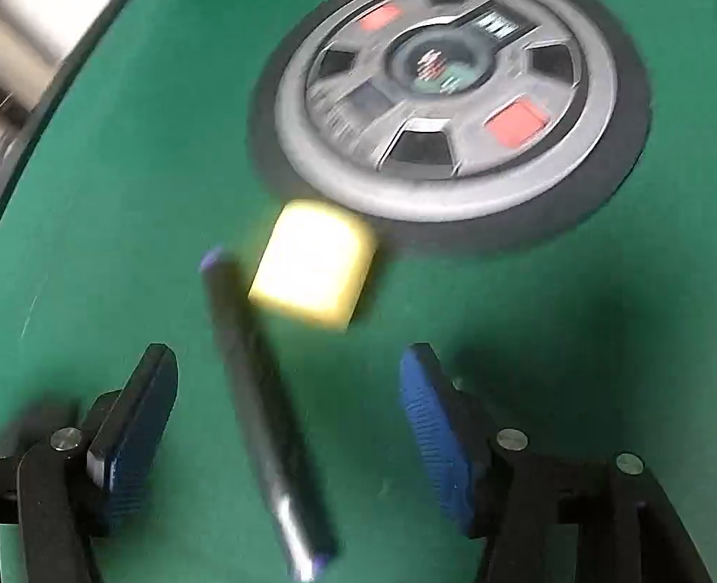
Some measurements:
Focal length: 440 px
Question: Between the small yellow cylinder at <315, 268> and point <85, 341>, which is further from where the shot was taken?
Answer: point <85, 341>

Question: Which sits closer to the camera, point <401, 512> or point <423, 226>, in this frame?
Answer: point <401, 512>

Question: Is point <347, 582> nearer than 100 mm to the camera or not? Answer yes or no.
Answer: no

